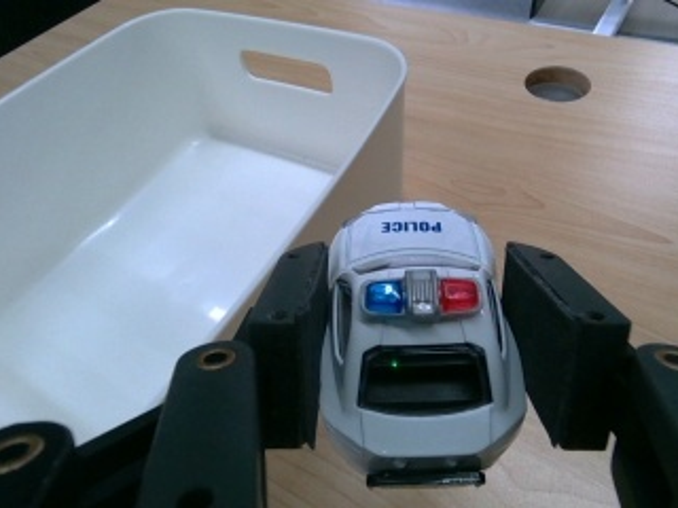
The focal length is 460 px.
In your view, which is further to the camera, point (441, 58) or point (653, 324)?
point (441, 58)

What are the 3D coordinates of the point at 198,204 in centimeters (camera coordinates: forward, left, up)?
(32.3, 9.5, 3.4)

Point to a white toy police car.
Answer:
[414, 318]

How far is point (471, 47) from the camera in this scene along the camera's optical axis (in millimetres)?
397

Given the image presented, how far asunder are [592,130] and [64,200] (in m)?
0.352

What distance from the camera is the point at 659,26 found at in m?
1.475

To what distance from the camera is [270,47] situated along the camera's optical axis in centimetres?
28.5

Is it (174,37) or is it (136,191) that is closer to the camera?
(174,37)

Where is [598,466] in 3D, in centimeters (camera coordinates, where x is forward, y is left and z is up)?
(18.5, -11.0, -9.0)

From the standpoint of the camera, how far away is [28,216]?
0.286m

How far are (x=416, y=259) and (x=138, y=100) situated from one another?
297 mm

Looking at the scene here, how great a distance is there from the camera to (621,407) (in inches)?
2.63

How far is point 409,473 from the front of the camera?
70mm

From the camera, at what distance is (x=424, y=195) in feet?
0.972

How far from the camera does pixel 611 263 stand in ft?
0.795

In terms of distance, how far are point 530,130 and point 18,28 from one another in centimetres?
126.1

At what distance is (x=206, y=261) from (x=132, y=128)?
0.366 feet

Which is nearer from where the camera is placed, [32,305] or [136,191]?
[32,305]
